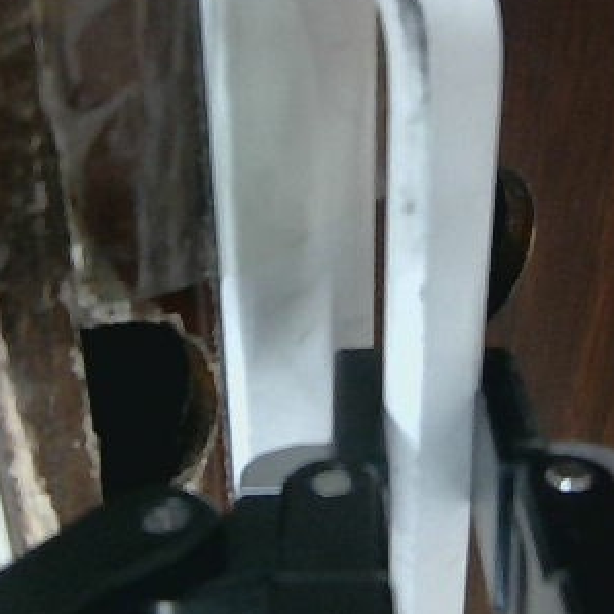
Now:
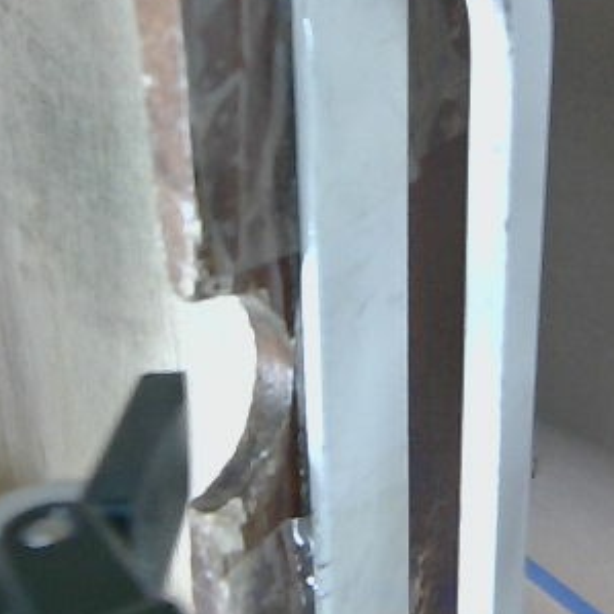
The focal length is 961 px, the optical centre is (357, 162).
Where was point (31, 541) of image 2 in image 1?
on the gripper
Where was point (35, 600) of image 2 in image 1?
on the gripper
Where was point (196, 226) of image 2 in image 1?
moved
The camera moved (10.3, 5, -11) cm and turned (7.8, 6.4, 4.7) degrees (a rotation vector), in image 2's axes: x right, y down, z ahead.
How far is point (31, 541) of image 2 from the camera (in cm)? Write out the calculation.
Same point in image 1: it moves with the camera, so can't triangulate
Depth by eye ≈ 10.0 cm
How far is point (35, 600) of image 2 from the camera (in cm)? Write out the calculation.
Same point in image 1: it moves with the camera, so can't triangulate
Depth by eye ≈ 8.7 cm
